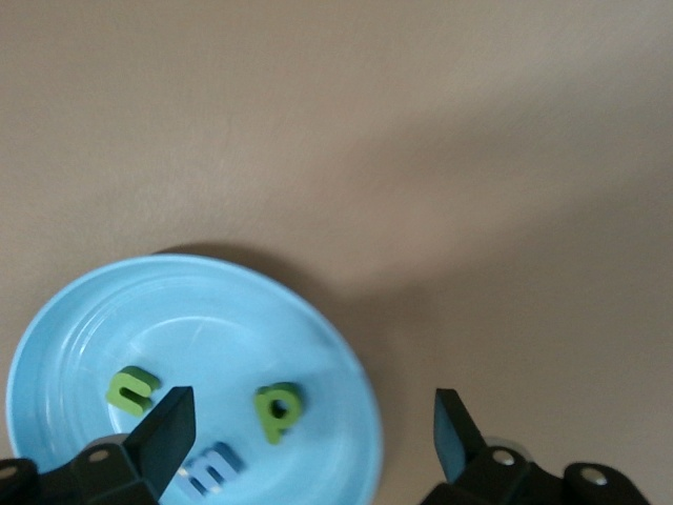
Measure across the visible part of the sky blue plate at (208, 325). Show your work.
Actual size ≈ 18.4 cm
Edges: (20, 343), (378, 415)
Apparent size = √((378 − 20)² + (415 − 343)²) = 365 px
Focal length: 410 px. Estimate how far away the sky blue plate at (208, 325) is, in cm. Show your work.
Depth = focal length × actual size ÷ apparent size = 410 × 18.4 ÷ 365 = 20.7 cm
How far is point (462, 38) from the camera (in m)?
0.188
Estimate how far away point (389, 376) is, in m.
0.225
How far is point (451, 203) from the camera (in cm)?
20.4
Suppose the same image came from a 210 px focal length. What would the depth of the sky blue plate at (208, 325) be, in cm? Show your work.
Depth = focal length × actual size ÷ apparent size = 210 × 18.4 ÷ 365 = 10.6 cm
